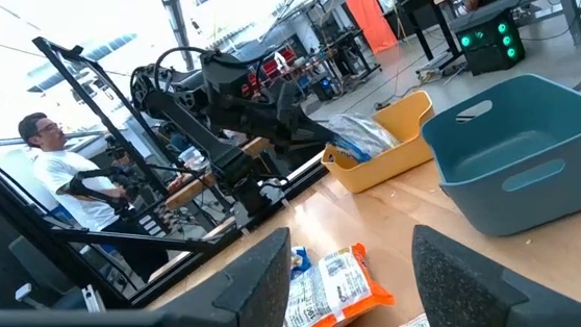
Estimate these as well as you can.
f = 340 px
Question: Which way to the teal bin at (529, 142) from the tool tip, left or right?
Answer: Right

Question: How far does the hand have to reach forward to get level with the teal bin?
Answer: About 32.8cm

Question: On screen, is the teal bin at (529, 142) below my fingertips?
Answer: No

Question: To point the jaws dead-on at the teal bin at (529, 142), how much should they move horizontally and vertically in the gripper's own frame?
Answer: Right: 25.9cm, then down: 4.2cm

